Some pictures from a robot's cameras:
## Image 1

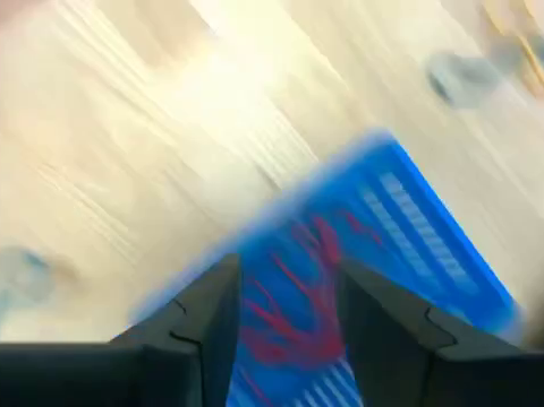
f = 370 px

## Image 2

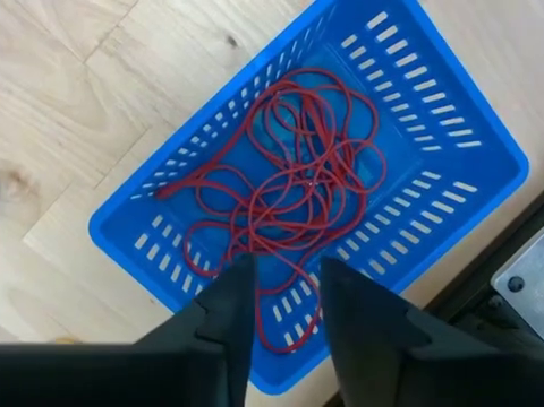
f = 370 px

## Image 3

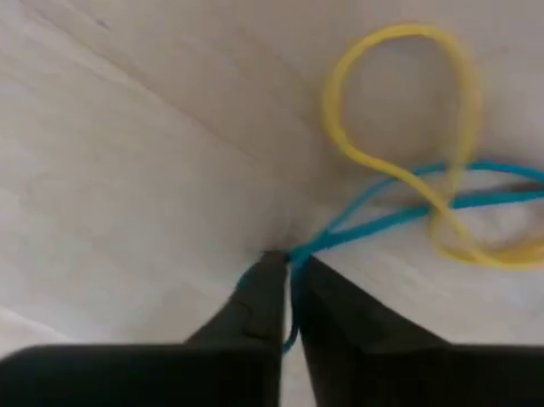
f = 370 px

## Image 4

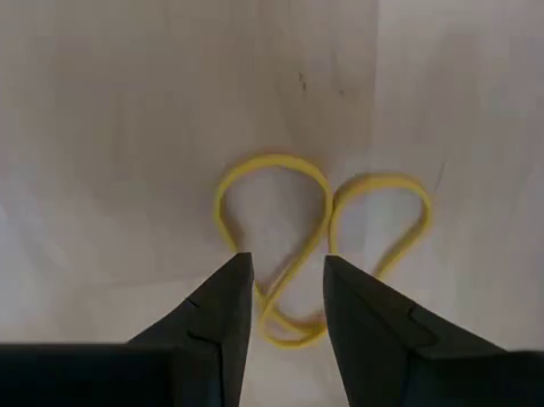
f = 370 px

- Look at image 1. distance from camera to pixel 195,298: 7.4 cm.
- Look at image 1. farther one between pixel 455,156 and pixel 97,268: Pixel 455,156.
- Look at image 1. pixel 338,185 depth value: 22.9 cm.
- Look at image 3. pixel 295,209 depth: 10.2 cm.
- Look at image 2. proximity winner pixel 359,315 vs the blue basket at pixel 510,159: Pixel 359,315.
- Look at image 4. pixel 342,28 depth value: 8.4 cm.
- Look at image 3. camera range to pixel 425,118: 9.1 cm.
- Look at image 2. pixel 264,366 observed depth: 16.4 cm.
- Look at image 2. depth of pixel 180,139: 13.5 cm.
